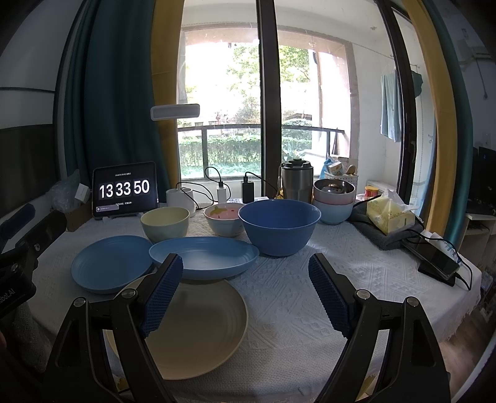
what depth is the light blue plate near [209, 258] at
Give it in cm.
Approx. 36.8 cm.
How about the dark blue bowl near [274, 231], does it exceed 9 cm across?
Yes.
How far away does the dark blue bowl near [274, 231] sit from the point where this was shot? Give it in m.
Approx. 0.307 m.
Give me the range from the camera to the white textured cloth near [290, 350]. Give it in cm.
Approx. 17.2 cm.
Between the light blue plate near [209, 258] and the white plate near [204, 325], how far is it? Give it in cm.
Approx. 16.7 cm.
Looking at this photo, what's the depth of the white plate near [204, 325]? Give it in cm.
Approx. 21.0 cm.
